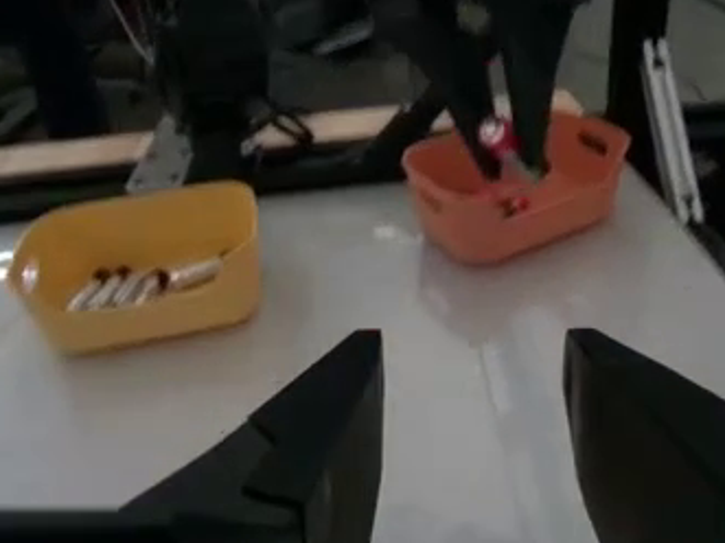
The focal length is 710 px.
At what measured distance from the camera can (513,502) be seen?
13.21 inches

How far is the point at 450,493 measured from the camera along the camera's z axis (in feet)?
1.132

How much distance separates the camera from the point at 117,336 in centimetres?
45.7

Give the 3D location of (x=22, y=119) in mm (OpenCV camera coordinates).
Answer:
(-1513, -683, 3219)

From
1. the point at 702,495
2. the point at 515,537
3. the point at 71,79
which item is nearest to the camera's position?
the point at 702,495

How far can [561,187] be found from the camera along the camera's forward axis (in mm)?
564

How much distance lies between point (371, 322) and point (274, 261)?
11.0 centimetres

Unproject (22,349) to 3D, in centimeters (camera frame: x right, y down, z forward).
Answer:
(-22.3, 5.1, 48.1)

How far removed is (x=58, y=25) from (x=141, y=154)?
1015mm

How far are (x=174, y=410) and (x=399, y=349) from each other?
0.136m

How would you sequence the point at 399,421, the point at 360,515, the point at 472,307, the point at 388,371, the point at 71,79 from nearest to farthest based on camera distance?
the point at 360,515
the point at 399,421
the point at 388,371
the point at 472,307
the point at 71,79

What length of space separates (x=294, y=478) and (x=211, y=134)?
0.593m

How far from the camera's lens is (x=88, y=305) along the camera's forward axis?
0.489 metres

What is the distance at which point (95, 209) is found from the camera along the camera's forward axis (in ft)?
1.655

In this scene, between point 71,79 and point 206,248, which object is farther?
point 71,79

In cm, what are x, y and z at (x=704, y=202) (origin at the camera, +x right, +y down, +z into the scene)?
(31.2, -6.3, 62.7)

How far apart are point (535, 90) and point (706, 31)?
11.191ft

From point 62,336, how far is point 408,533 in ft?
0.832

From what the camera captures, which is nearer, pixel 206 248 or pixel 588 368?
pixel 588 368

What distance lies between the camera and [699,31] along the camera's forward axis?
315.9 cm

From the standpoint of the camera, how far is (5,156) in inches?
29.23

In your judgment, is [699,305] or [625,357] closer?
[625,357]

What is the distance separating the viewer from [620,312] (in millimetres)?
439
